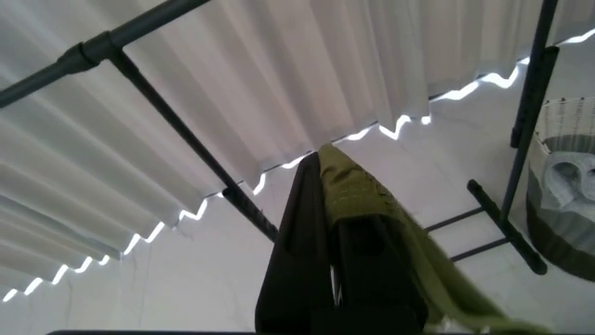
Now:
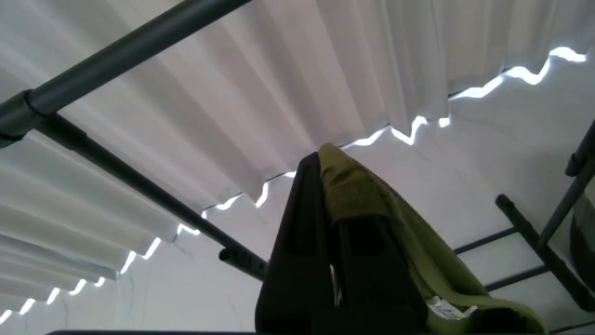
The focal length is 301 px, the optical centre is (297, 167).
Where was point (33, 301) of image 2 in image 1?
[39, 281]
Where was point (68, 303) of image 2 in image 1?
[73, 282]
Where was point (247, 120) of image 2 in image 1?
[249, 111]
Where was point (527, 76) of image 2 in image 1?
[499, 81]
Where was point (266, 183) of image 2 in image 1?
[264, 173]
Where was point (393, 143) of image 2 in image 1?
[380, 138]
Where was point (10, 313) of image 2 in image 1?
[15, 292]
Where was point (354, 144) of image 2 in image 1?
[346, 139]
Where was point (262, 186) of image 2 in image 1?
[260, 176]
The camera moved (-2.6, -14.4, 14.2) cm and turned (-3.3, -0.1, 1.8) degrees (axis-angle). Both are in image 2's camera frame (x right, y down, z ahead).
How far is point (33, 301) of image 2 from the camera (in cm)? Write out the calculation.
Match in image 1: (39, 281)
Lens distortion: small
With the camera's turn undone = (39, 281) rotated by (3.3, 0.1, -1.8) degrees = (49, 269)
Disparity in y = 269 - 301 = -32 px
Pixels from centre = 269 - 167 = 102 px
Depth = (focal length * move down - pixels from centre * move ahead) / disparity = (301 * (-14.4) - 102 * 14.2) / (-32) = (-4334.4 - 1448.4) / (-32) = -5782.8 / (-32) = 180.7 cm
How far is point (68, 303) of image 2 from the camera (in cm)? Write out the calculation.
Match in image 1: (73, 282)
Lens distortion: small
With the camera's turn undone = (73, 282) rotated by (3.3, 0.1, -1.8) degrees = (82, 269)
Disparity in y = 269 - 303 = -34 px
Pixels from centre = 269 - 167 = 102 px
Depth = (focal length * move down - pixels from centre * move ahead) / disparity = (301 * (-14.4) - 102 * 14.2) / (-34) = (-4334.4 - 1448.4) / (-34) = -5782.8 / (-34) = 170.1 cm
